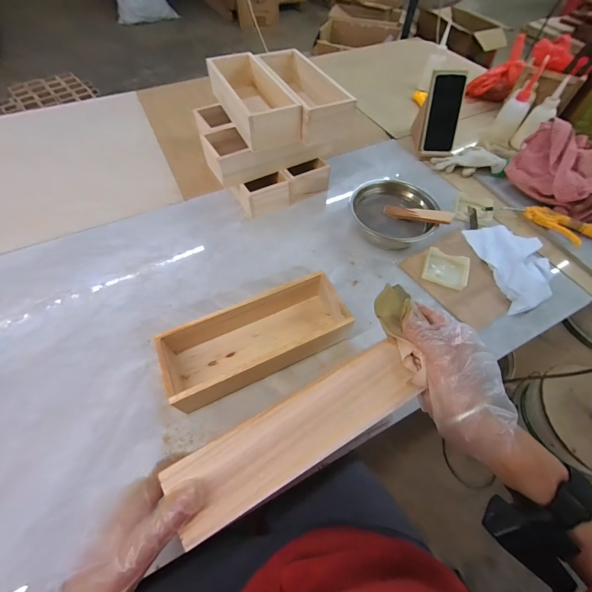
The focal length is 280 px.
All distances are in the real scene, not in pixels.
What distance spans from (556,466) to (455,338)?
0.135m

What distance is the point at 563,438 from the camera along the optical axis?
786 millimetres

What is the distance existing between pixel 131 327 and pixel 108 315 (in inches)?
2.22

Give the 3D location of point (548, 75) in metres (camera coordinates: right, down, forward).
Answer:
(0.673, -0.588, 0.743)

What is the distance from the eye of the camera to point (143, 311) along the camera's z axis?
1.612 ft

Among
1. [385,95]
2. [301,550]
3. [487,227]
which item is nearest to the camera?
[301,550]

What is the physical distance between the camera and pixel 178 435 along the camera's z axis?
14.83 inches

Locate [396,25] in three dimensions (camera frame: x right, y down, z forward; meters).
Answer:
(0.680, -1.829, 1.882)

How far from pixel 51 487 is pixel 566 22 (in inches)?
92.29

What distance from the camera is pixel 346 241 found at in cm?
57.4

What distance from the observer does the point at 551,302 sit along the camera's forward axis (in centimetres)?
51.0

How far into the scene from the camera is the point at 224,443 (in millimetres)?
259

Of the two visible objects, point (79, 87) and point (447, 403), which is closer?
point (447, 403)

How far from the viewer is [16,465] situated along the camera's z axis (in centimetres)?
36.6

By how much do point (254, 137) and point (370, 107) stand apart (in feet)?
3.086

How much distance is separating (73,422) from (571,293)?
2.788ft

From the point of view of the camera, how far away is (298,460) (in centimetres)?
26.0

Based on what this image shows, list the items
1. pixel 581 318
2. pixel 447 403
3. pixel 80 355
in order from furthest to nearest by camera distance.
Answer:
pixel 581 318 > pixel 80 355 > pixel 447 403

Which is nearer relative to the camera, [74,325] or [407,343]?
[407,343]

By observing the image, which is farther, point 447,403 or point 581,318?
point 581,318

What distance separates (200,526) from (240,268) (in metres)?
0.404

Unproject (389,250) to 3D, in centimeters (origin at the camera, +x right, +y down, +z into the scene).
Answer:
(19.0, -9.4, 56.7)

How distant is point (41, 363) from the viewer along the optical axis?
0.447 m
